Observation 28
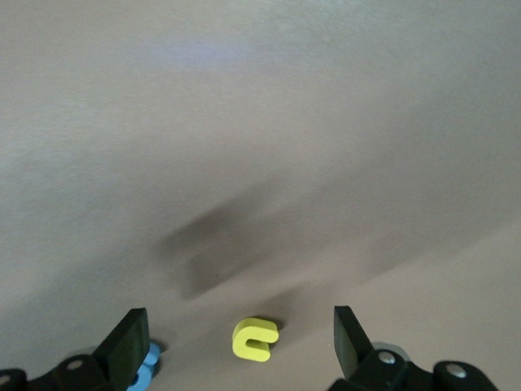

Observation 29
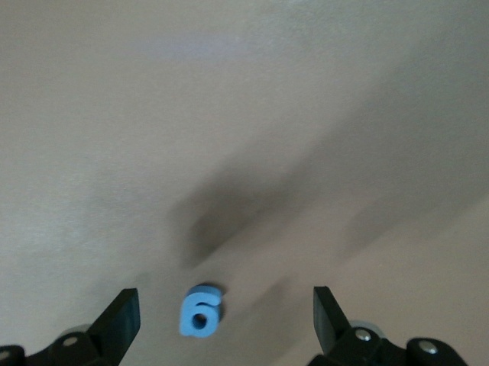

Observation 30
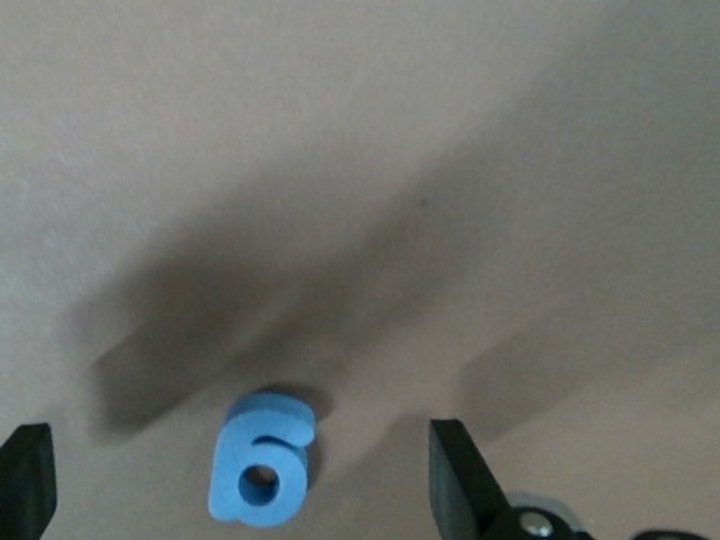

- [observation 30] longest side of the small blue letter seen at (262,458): 3 centimetres
